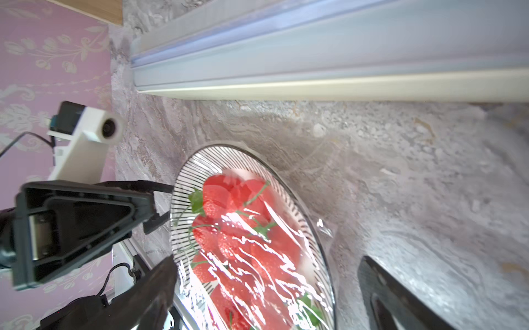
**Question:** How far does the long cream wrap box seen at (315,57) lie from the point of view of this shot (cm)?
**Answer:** 8.1 centimetres

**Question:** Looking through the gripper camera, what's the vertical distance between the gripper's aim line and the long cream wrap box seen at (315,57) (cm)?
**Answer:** up: 9.0 centimetres

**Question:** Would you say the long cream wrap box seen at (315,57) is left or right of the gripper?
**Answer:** right

